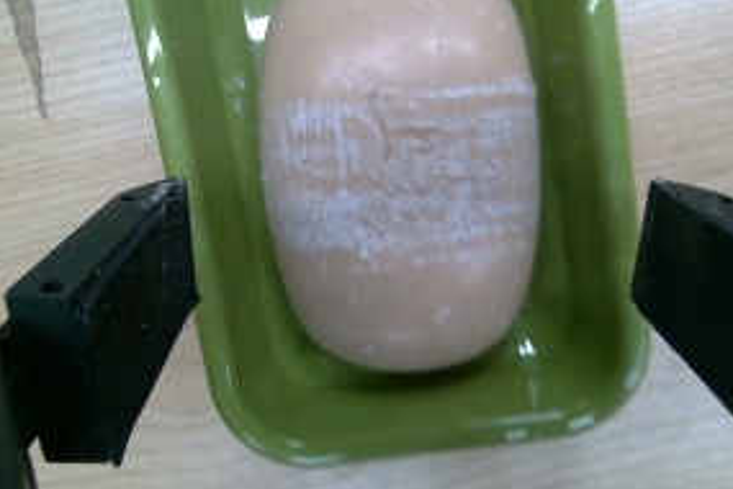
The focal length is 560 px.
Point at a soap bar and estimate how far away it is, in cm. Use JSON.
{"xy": [399, 119], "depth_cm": 10.7}
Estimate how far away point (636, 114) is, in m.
0.141
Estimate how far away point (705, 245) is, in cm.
8.1
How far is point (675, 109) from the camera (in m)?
0.140
